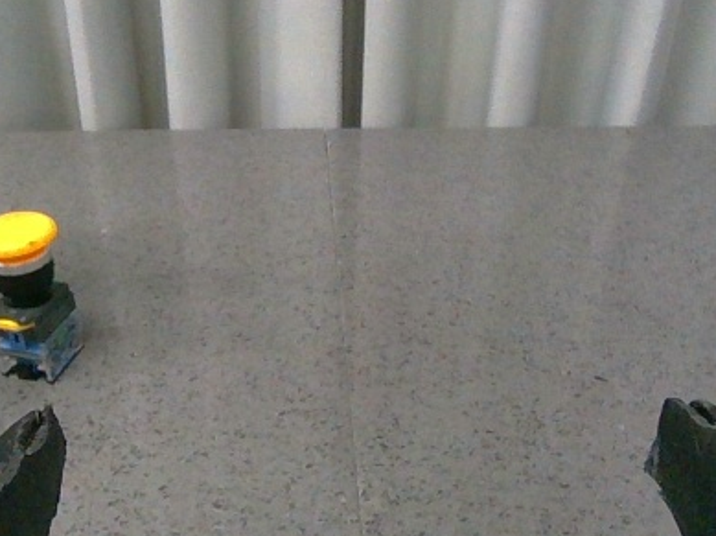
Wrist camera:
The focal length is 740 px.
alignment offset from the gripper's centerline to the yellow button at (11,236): left: 12.7 cm, then down: 8.4 cm
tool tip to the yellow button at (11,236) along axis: 21.3 cm
